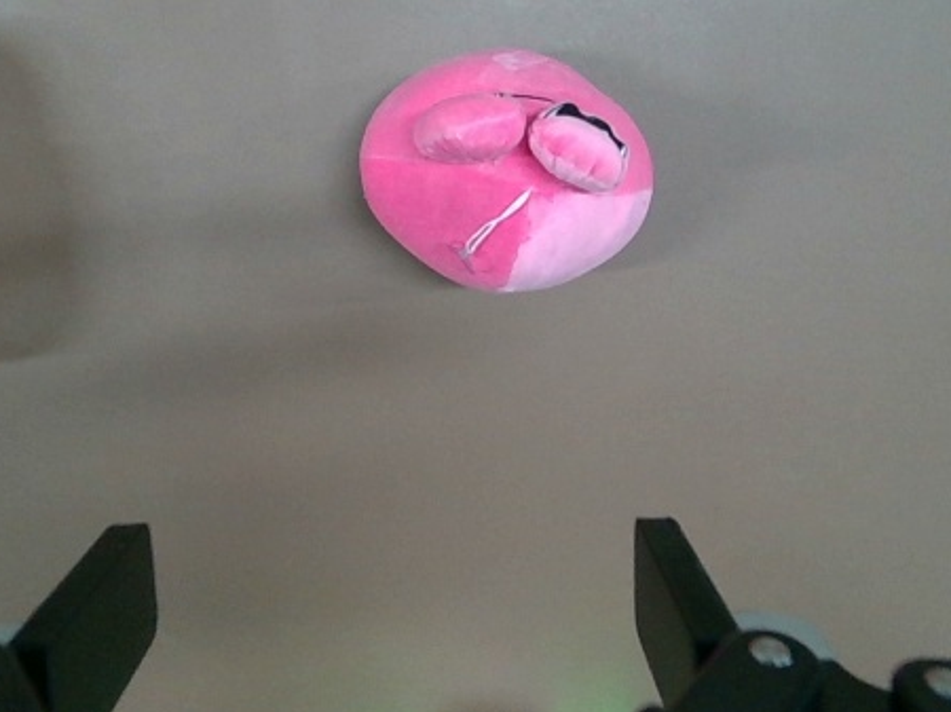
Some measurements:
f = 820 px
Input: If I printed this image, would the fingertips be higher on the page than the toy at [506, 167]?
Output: No
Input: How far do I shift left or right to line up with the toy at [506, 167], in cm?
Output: Right: 4.5 cm
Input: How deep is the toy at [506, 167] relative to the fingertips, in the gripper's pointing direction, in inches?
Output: ~11.9 in
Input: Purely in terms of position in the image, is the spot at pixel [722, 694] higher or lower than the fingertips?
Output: Lower
